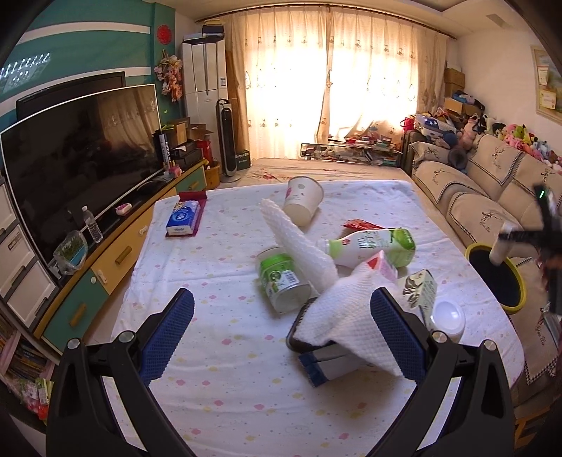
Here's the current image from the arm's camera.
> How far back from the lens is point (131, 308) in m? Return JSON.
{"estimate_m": 0.26}
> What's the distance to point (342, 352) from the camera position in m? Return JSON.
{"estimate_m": 0.17}
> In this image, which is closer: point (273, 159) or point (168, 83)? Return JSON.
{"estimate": "point (168, 83)"}
